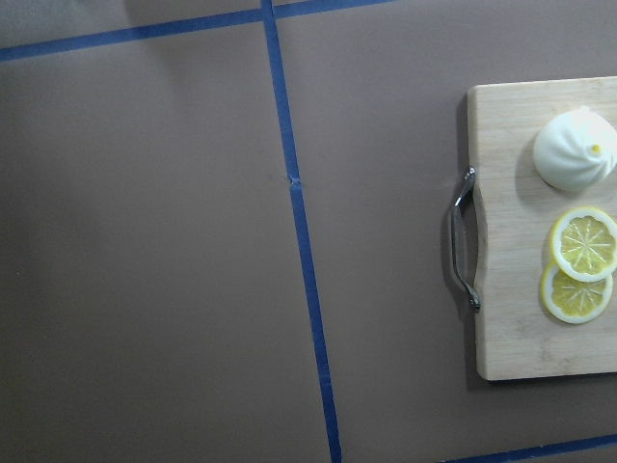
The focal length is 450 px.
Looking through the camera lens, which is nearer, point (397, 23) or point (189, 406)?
point (397, 23)

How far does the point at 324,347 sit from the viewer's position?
375 mm

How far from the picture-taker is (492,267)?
362 millimetres

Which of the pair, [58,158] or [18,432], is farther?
[18,432]

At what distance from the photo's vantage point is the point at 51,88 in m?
0.349

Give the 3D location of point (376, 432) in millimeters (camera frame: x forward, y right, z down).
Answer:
(385, 58, 170)

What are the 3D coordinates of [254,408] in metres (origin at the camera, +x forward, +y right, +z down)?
(0.381, -0.046, 0.148)

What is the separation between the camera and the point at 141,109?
0.352 metres

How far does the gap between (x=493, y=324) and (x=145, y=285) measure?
0.937 ft

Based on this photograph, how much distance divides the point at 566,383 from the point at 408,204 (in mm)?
206

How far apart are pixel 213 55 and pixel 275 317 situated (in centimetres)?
21.4

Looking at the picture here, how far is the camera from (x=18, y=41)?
0.347 m

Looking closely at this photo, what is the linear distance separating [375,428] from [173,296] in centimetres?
20.5

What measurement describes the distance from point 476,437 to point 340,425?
11.8cm

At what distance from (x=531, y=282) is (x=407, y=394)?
0.138m

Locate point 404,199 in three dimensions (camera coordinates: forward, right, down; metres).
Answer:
(0.363, 0.077, -0.028)

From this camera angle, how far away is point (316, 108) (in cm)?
35.4

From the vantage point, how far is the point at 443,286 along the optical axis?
0.371 metres

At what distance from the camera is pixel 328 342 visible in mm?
375

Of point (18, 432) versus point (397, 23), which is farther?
point (18, 432)

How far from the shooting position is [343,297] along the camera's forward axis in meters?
0.371
